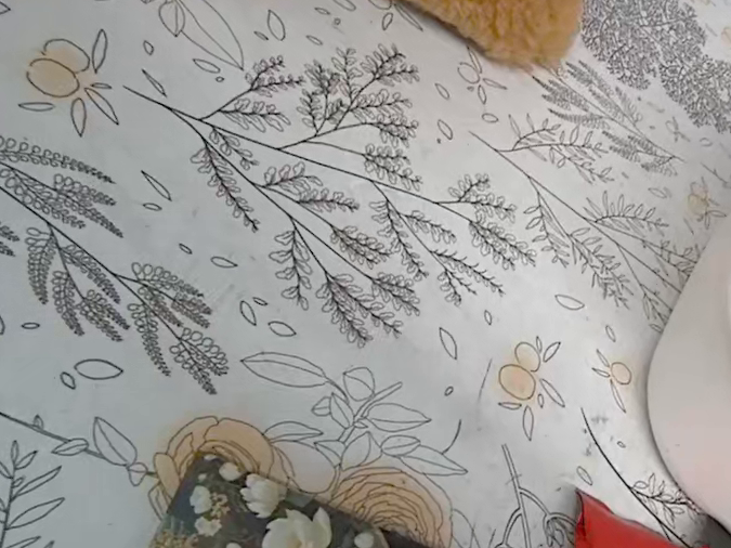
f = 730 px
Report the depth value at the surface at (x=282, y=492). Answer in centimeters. 18.8
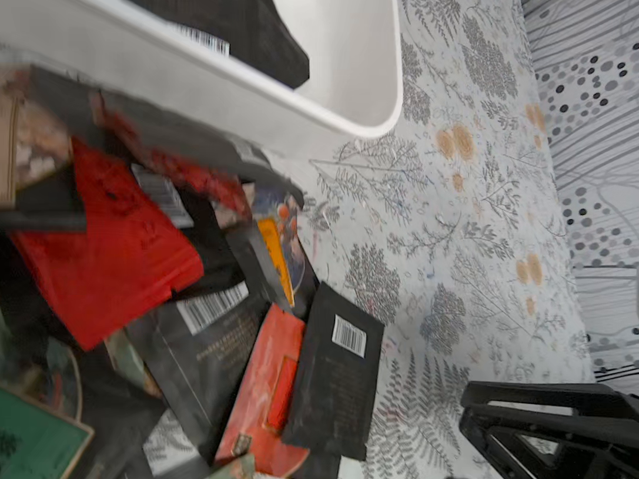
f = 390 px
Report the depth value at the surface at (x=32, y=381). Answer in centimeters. 14.1
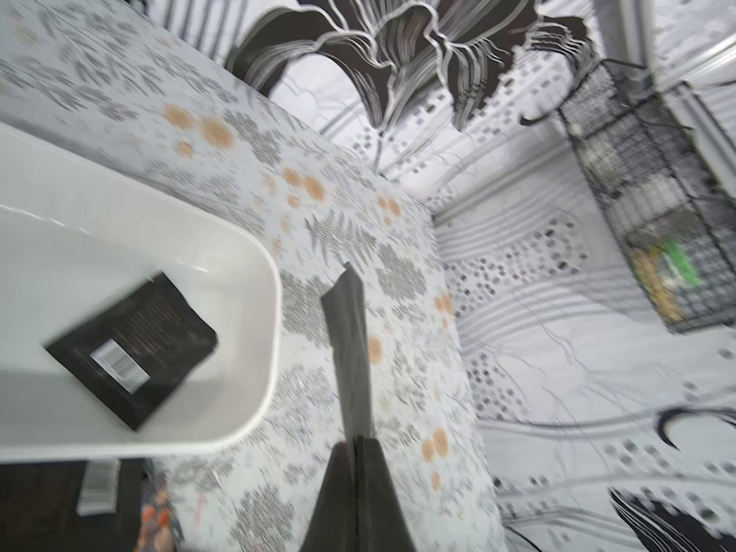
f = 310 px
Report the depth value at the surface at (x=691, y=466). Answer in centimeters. 47.7
